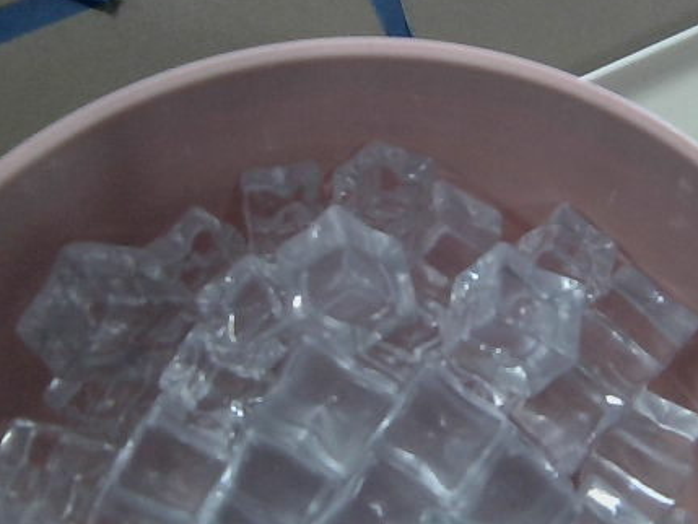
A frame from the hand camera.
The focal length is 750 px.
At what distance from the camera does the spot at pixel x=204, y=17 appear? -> 229 millimeters
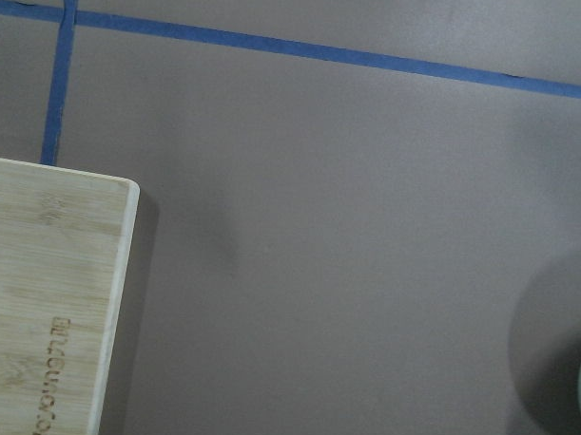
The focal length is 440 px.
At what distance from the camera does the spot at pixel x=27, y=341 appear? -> 254 millimeters
